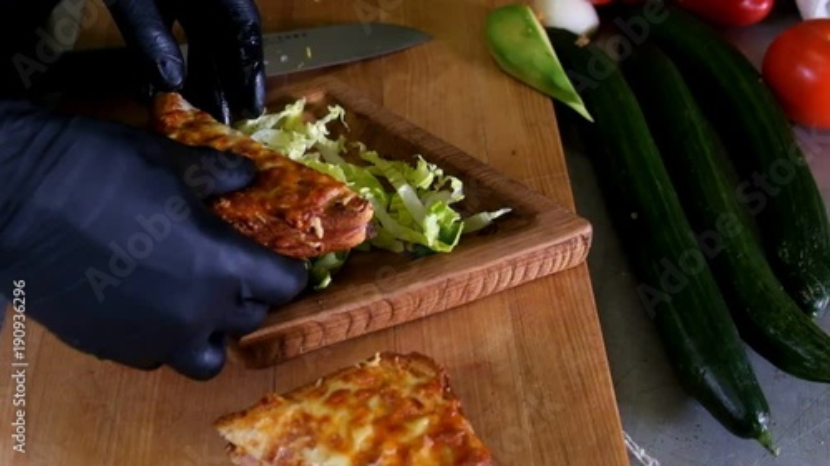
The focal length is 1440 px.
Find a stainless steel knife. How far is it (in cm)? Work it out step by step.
Pixel: (274, 52)
Edges: (35, 85), (427, 35)
Size in the image = √((427 - 35)² + (85 - 35)²) = 395 px
True size ≈ 29.8 cm
Depth = focal length × true size / size in the image = 1440 × 29.8 / 395 = 108.6 cm
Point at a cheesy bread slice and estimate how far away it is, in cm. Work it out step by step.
Pixel: (361, 420)
Edges: (218, 430), (460, 413)
Size in the image = √((460 - 218)² + (430 - 413)²) = 243 px
True size ≈ 14.0 cm
Depth = focal length × true size / size in the image = 1440 × 14.0 / 243 = 83.0 cm
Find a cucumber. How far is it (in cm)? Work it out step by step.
Pixel: (664, 247)
Edges: (568, 32), (771, 450)
Size in the image = √((771 - 568)² + (450 - 32)²) = 465 px
True size ≈ 31.2 cm
Depth = focal length × true size / size in the image = 1440 × 31.2 / 465 = 96.6 cm
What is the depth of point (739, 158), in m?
1.065
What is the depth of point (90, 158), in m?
0.823
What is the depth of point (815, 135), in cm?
109.6
